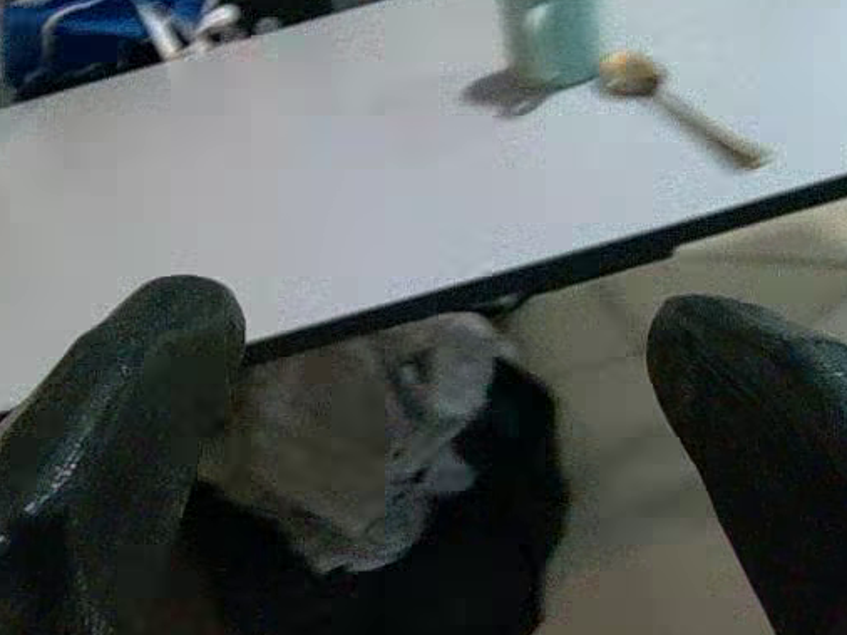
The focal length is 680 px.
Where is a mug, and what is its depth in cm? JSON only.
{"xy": [549, 5], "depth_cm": 47.6}
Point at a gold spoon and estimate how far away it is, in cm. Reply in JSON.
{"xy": [628, 72], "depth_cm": 48.1}
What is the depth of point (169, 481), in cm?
7.8
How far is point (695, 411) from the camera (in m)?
0.089
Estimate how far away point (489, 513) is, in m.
0.877
